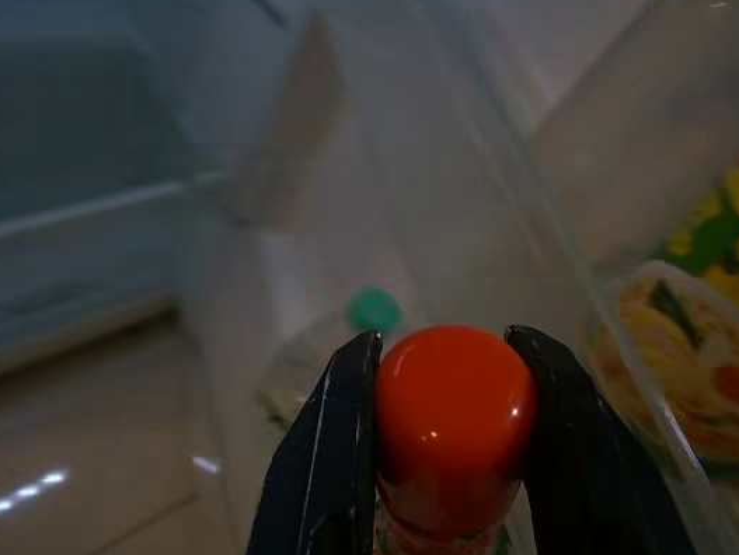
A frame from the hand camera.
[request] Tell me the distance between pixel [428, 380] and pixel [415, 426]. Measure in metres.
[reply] 0.008 m
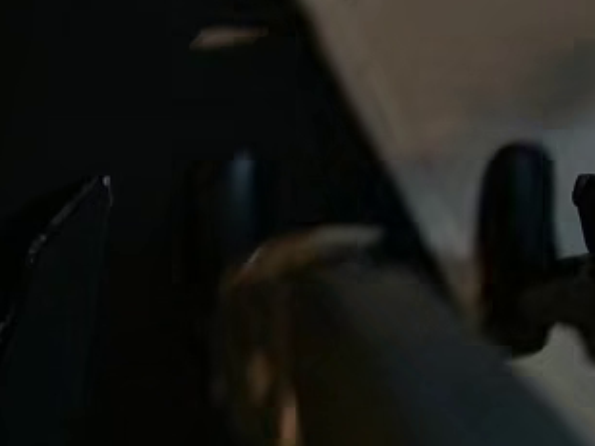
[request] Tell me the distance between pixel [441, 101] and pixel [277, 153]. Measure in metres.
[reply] 0.153 m
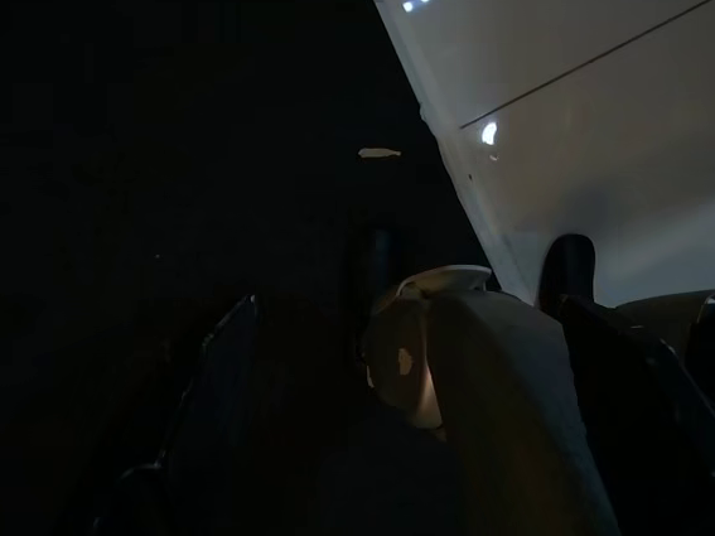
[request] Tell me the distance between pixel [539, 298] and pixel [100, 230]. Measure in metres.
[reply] 0.539 m
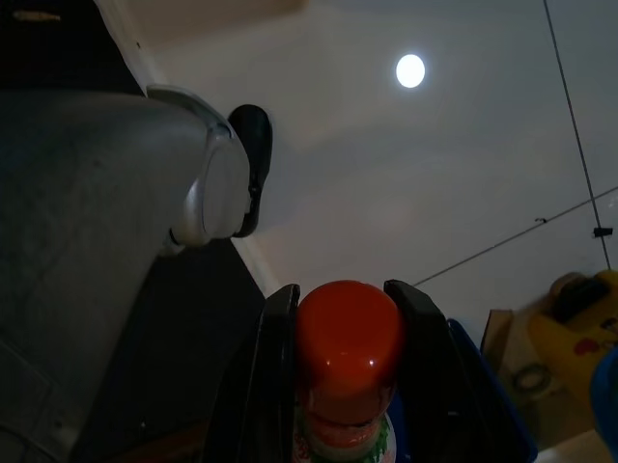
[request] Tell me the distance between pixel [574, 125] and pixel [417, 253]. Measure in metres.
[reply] 0.330 m
